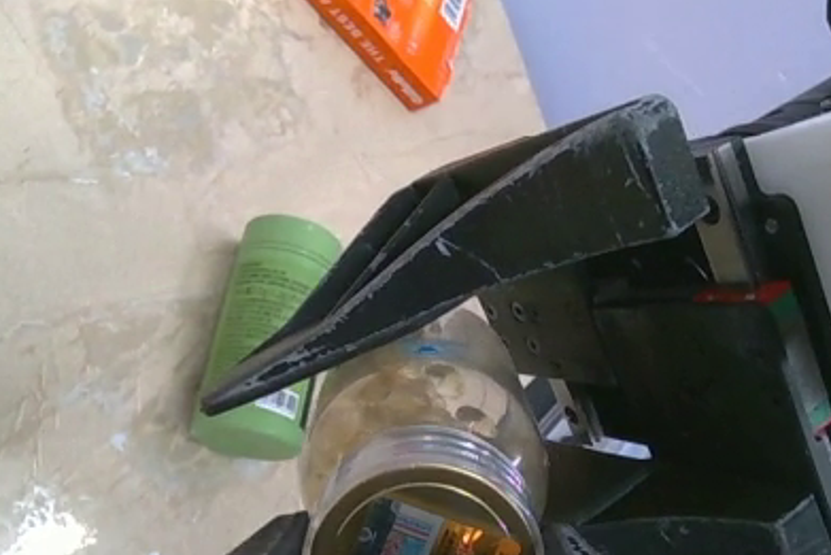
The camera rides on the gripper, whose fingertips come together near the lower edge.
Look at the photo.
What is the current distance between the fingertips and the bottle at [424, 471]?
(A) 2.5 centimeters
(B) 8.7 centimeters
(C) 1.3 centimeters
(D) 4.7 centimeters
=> A
